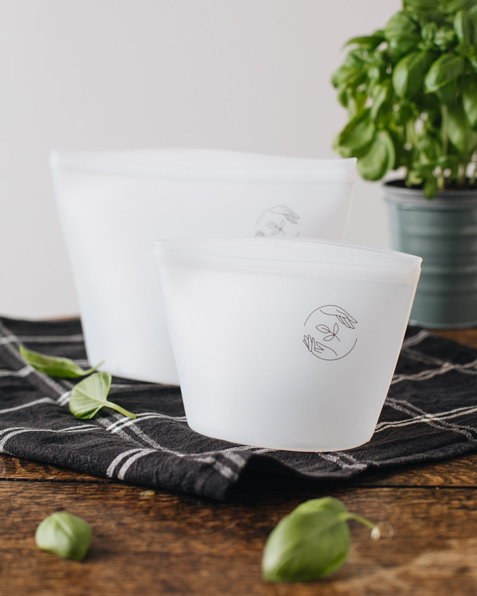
**how wide the frosted white container near x=174, y=208 is? Round it. Write numbers in words.**
Twenty-three centimetres

**How broad is the basil leaf on table near x=309, y=541? Round it. Write numbers in words.**
Four centimetres

**How far into the scene is the basil leaf on table near x=309, y=541, counting from the camera? Round it. Write numbers in words.**
Fifty-six centimetres

**How far away does the frosted white container near x=174, y=208 sit from the point where this was shot? Round it. Write numbers in words.**
Eighty-two centimetres

